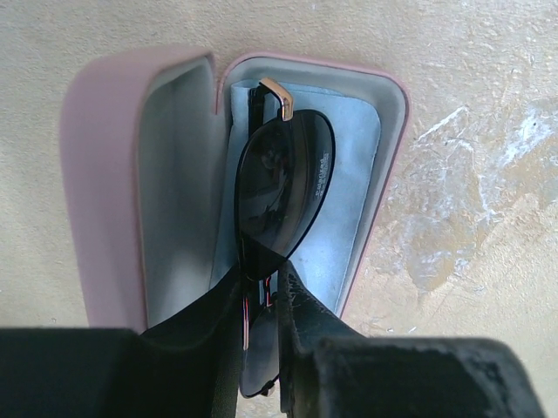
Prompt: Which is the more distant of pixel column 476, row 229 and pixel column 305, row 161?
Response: pixel column 476, row 229

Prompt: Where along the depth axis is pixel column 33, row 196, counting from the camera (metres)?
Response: 0.151

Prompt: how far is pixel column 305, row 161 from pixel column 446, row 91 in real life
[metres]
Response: 0.063

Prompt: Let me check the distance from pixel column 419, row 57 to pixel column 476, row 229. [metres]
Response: 0.088

